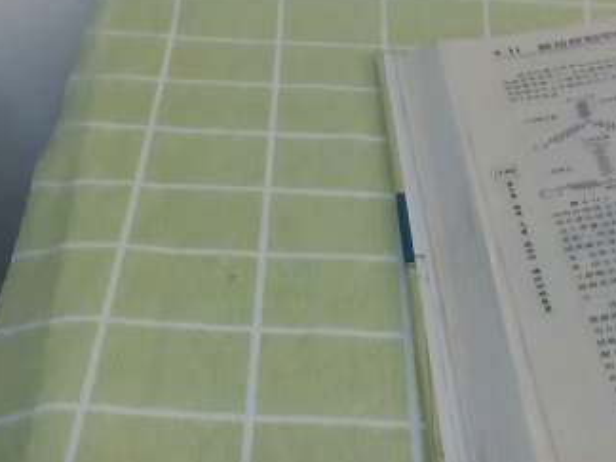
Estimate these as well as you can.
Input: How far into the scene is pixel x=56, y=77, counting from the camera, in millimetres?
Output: Roughly 627 mm.
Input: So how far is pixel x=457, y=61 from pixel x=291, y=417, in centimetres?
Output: Roughly 22.8 cm.
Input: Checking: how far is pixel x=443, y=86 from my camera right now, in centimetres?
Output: Roughly 50.6 cm.
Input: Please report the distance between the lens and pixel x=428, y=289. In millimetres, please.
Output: Roughly 396 mm.
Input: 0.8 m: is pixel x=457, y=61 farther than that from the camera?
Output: No.
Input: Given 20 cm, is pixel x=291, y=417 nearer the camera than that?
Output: No.
